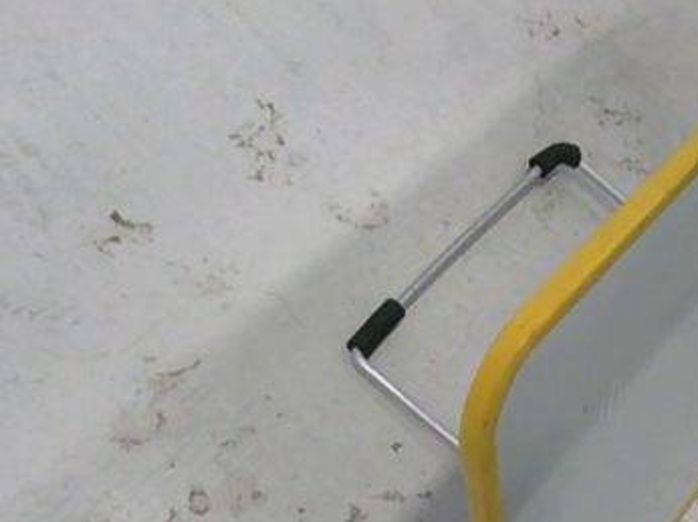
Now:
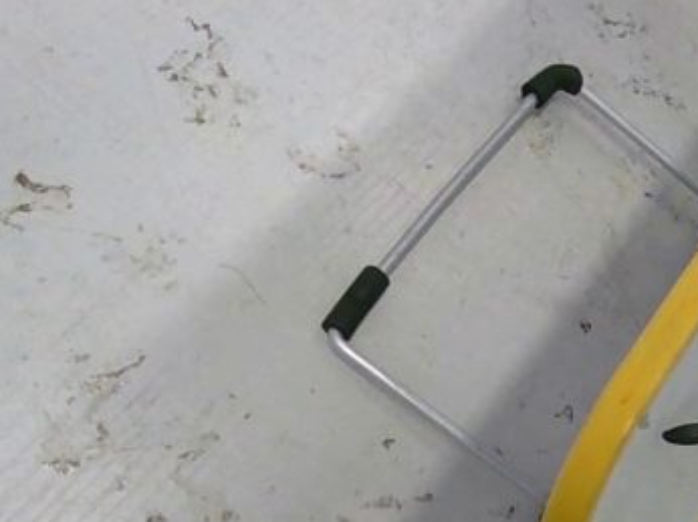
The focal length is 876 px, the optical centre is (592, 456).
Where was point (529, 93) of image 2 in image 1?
[535, 166]
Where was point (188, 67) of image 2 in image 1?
[253, 136]
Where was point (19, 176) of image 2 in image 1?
[113, 214]
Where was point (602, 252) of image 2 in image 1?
hidden
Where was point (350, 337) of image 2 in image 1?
[369, 356]
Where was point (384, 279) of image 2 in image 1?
[401, 310]
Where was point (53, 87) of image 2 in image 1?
[146, 148]
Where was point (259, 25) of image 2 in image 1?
[312, 105]
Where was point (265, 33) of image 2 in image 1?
[317, 112]
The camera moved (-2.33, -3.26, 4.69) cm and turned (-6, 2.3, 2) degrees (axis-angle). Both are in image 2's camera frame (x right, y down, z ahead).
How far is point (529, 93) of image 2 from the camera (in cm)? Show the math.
Same point in image 1: (535, 166)
Lens distortion: small
Without the rotation = (535, 166) rotated by (6, -2.3, -2) degrees = (484, 62)
Parallax in x = 484 - 529 = -45 px
Pixels from centre = 484 - 592 = -108 px
Depth = (focal length × move right - pixels from centre × move ahead) / parallax = (876 × (-2.33) - (-108) × 4.69) / (-45) = (-2041.08 - (-506.52)) / (-45) = -1534.56 / (-45) = 34.1 cm
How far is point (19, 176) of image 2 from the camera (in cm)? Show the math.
Same point in image 1: (113, 214)
Lens distortion: too large to triangulate
Estimated depth ≈ 25.6 cm
